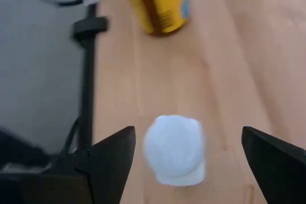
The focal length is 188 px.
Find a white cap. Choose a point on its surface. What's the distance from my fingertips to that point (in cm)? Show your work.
Where the fingertips would meet: pixel (190, 133), depth ≈ 10.9 cm
White cap: pixel (174, 149), depth ≈ 11.8 cm
Ahead = object depth - fingertip depth = 11.8 - 10.9 = 0.9 cm
Right of the fingertips ≈ -0.9 cm
Down from the fingertips ≈ 1.2 cm
Distance = √(ahead² + right² + down²) = √(0.9² + (-0.9)² + 1.2²) = 1.7 cm
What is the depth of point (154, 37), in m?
0.27
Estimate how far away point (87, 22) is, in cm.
28.7
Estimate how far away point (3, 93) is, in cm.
131.7
